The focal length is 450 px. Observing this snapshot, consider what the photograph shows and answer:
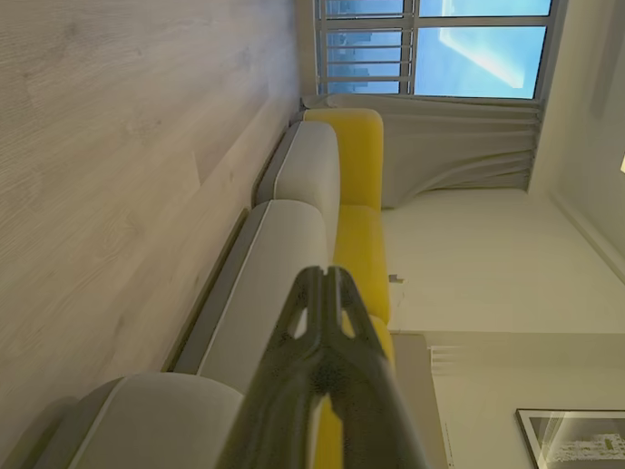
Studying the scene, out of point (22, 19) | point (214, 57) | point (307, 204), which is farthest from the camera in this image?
point (307, 204)

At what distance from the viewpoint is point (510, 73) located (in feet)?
12.753

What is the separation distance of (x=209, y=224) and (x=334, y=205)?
3.410ft

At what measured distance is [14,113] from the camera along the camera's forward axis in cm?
66.1

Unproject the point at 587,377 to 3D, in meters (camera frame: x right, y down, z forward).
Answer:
(1.644, 0.863, 2.566)

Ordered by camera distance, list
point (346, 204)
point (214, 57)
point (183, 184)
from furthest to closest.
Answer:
point (346, 204) → point (214, 57) → point (183, 184)

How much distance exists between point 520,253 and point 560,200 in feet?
3.663

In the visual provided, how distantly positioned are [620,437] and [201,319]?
228.9 cm

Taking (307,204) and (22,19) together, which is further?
(307,204)

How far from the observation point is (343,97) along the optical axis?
12.585 feet

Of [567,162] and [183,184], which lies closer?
[183,184]

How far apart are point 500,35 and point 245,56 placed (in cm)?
279.4

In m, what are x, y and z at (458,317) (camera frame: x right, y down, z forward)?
(0.875, 0.503, 2.641)

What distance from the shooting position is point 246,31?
197.8 centimetres

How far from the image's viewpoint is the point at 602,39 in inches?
137.13

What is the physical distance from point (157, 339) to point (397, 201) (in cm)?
307.6

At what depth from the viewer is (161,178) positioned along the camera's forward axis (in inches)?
45.98

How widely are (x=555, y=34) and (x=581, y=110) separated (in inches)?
27.44

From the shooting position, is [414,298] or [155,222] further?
[414,298]

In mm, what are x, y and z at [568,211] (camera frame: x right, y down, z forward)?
(2228, -198, 3747)

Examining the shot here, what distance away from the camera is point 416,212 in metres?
3.836

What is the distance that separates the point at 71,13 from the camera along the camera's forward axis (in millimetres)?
780

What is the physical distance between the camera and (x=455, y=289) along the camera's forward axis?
2881mm
